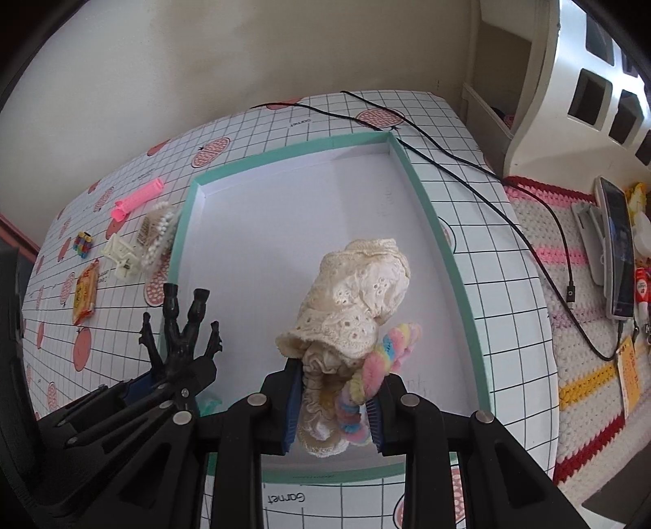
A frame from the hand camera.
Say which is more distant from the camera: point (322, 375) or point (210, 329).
The more distant is point (210, 329).
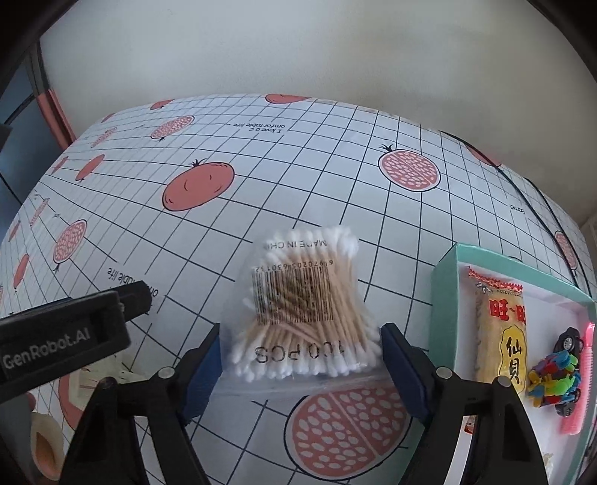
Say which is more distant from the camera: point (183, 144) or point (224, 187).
The more distant is point (183, 144).
